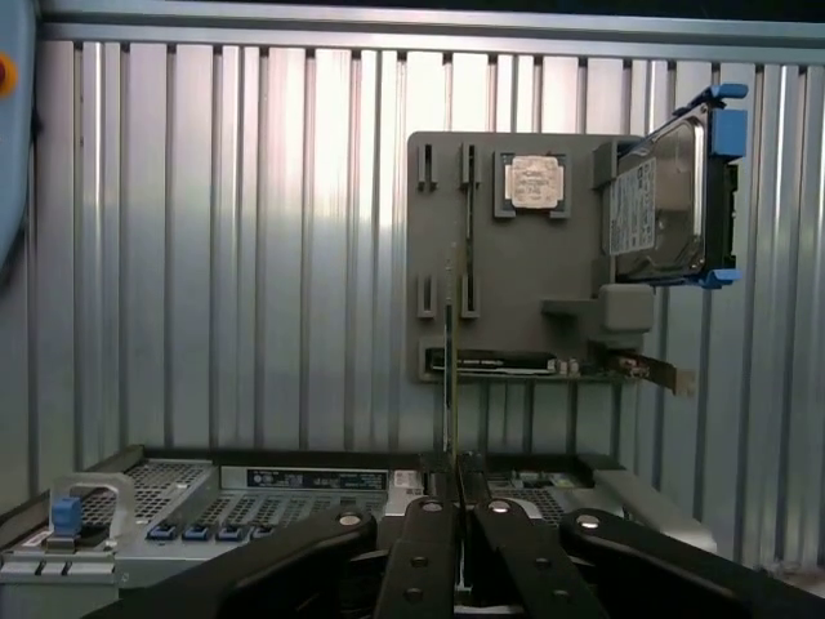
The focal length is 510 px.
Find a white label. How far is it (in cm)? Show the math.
Location: (634, 187)
Opposite edges: (631, 252), (632, 168)
Size in pixels = √((632 - 631)² + (252 - 168)²) = 84 px
Real size ≈ 6.2 cm
Depth = focal length · real size / size in pixels = 510 · 6.2 / 84 = 37.6 cm
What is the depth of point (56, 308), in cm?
44.0
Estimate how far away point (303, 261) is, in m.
0.44
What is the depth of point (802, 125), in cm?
45.6
